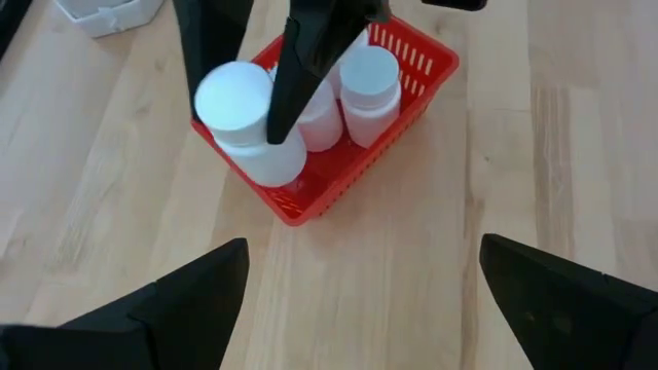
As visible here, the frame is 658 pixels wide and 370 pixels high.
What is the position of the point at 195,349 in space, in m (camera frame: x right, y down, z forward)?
(-0.031, 0.036, 0.074)

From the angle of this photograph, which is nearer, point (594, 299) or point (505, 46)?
point (594, 299)

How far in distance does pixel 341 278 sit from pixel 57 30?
41.4 cm

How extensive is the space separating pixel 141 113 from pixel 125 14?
11.1 cm

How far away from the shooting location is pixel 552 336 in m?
0.077

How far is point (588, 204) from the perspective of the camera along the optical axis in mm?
224

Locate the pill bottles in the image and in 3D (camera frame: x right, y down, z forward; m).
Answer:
(367, 93), at (0.021, -0.056, 0.194)

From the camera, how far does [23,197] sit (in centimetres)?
30.2

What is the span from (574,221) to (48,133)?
45.7 cm

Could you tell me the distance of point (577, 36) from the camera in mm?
264

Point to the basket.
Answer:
(405, 87)

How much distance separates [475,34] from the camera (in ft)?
0.918

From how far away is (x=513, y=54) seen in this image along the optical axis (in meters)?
0.268

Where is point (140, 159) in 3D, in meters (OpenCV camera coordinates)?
(-0.171, -0.025, 0.294)

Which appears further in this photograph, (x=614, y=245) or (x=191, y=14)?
(x=614, y=245)

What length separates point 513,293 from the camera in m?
0.090

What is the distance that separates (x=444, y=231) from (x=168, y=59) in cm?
30.3

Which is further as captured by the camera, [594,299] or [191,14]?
[191,14]

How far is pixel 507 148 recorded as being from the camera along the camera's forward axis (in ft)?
0.803
